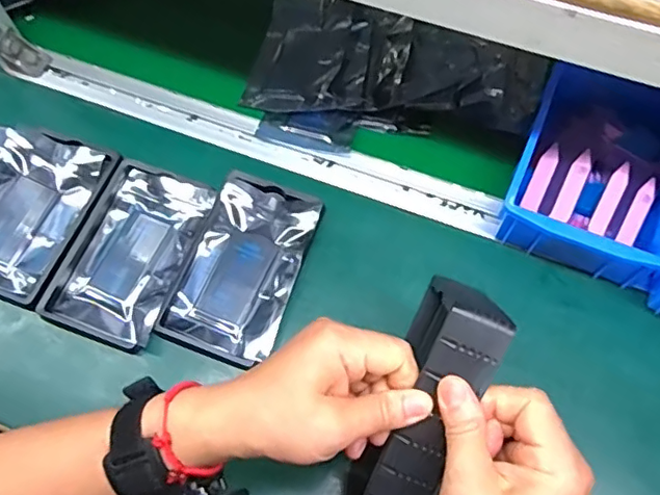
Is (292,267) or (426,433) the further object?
(292,267)

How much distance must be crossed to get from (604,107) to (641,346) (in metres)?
0.215

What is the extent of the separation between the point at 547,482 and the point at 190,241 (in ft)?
1.104

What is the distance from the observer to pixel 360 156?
1.812ft

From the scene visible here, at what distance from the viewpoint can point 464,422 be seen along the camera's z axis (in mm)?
298

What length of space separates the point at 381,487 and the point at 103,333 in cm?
25.7

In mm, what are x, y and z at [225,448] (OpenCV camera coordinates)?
(-55, 104, 299)

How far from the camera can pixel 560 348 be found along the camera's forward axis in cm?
48.3

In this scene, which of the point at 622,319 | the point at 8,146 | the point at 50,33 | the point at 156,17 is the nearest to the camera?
the point at 622,319

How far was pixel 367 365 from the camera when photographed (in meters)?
0.309

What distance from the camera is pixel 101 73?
0.594m

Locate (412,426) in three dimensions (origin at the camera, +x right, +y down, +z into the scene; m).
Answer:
(0.044, 0.097, 0.313)

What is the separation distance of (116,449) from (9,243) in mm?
270

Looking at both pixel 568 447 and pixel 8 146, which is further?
pixel 8 146

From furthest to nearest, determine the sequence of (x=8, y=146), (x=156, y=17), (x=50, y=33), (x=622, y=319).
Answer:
(x=156, y=17)
(x=50, y=33)
(x=8, y=146)
(x=622, y=319)

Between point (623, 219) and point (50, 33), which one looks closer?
point (623, 219)

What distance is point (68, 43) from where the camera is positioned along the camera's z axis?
67.5 centimetres

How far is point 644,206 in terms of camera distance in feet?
1.596

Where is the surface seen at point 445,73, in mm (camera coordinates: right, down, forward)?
(111, -167, 566)

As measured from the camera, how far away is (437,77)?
0.564 metres

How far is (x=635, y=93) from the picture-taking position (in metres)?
0.524

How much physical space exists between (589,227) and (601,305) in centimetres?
6.6

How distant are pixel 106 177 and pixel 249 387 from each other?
299mm
